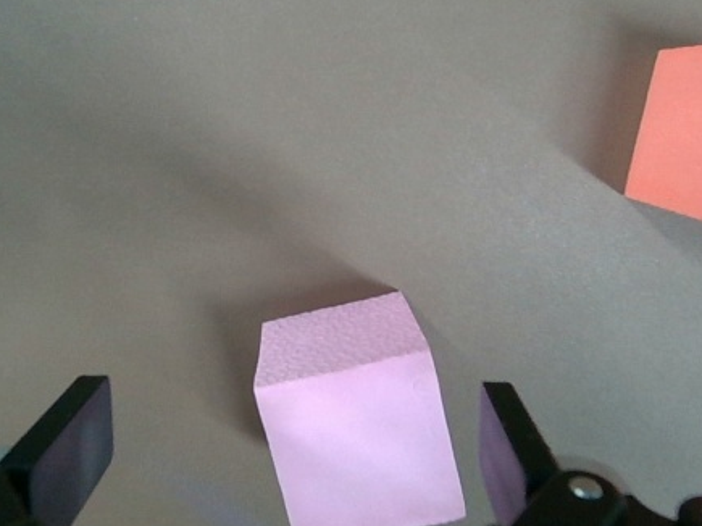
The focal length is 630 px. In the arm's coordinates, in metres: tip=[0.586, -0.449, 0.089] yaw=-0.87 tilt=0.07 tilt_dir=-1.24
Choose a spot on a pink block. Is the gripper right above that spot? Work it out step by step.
Pink block: at (347, 383)
Going straight down, the gripper lands at: (295, 301)
Error right in the picture ≈ 0.017 m
Error up in the picture ≈ -0.009 m
Picture right, in the arm's axes = (cos(yaw), sin(yaw)) = (cos(-0.87), sin(-0.87)) = (0.645, -0.764)
Picture up, in the arm's axes = (-sin(yaw), cos(yaw)) = (0.764, 0.645)
Move = error right × picture right + error up × picture up = 0.017 × (0.645, -0.764) + (-0.009) × (0.764, 0.645) = (0.004, -0.019) m
Goal = tip + move = (0.586, -0.449) + (0.004, -0.019) = (0.590, -0.468) m
Distance to move = √(0.004² + (-0.019)²) = 0.019 m
Lined up (within 0.02 m)? 0.019 < 0.02, so yes
